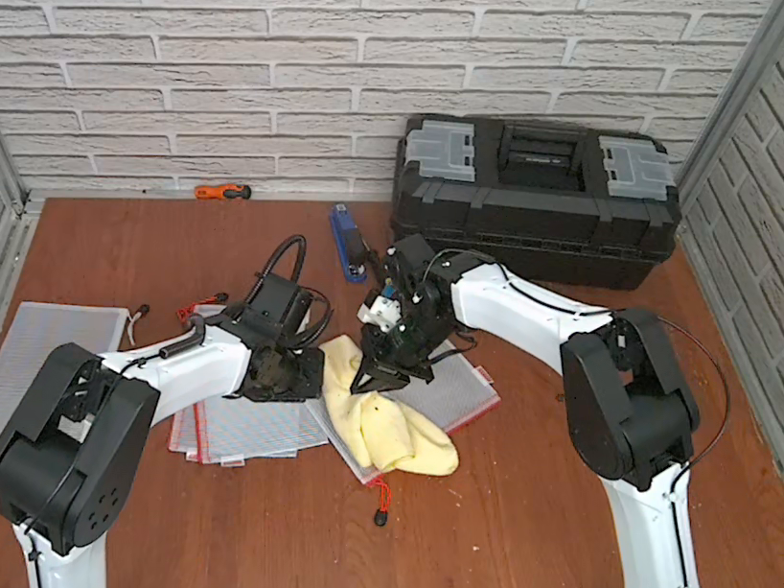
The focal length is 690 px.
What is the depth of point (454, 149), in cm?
105.6
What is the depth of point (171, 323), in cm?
106.1
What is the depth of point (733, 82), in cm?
107.1
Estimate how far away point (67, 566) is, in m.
0.538
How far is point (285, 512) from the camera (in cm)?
88.4
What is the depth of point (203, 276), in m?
1.120
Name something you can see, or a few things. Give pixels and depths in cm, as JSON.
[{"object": "orange black utility knife", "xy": [203, 189], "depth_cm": 124.3}, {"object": "blue tool", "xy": [356, 249], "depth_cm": 108.1}]
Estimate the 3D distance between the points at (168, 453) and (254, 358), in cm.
30.9
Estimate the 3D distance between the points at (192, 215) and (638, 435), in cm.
82.8
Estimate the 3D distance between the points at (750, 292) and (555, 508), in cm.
49.2
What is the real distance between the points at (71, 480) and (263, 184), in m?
0.807
